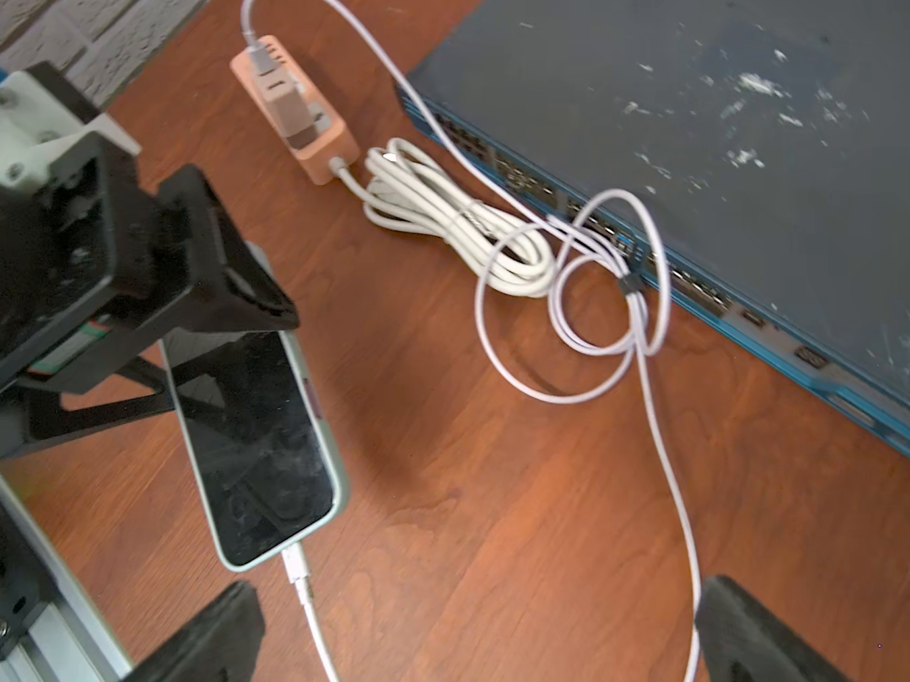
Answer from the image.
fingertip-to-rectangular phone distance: 16.4cm
